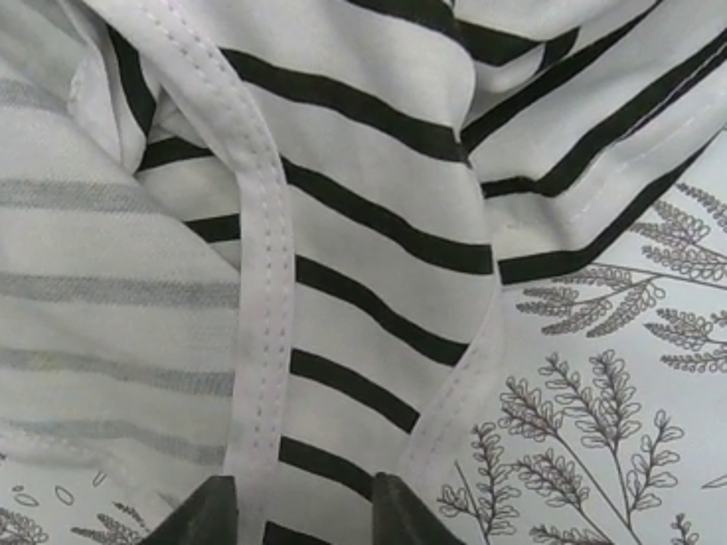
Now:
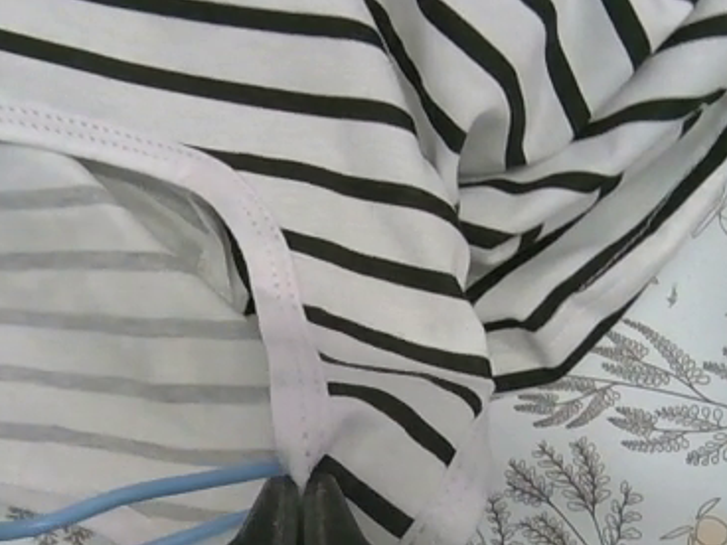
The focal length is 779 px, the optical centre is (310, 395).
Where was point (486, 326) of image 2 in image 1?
[487, 191]
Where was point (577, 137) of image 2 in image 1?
out of view
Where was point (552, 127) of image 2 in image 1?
out of view
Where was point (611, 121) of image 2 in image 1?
out of view
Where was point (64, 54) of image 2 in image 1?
out of view
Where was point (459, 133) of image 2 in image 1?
out of view
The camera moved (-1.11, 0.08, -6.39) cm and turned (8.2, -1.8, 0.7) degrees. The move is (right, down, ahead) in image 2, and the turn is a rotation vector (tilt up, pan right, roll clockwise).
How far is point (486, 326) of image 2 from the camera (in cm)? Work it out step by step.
Same point in image 1: (487, 191)
Lens distortion: small
Corrected for the turn = (487, 191) rotated by (-8.2, 1.8, -0.7) degrees = (506, 303)
Parallax in y = 303 − 326 = -23 px
Pixels from centre = 303 − 395 = -92 px
Depth = (focal length × move down − pixels from centre × move ahead) ÷ parallax = (779 × 0.08 − (-92) × (-6.39)) ÷ (-23) = (62.32 − 587.88) ÷ (-23) = -525.56 ÷ (-23) = 22.9 cm
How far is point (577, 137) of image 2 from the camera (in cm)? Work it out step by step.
Same point in image 1: out of view, so can't triangulate
Estimated depth ≈ 20.1 cm
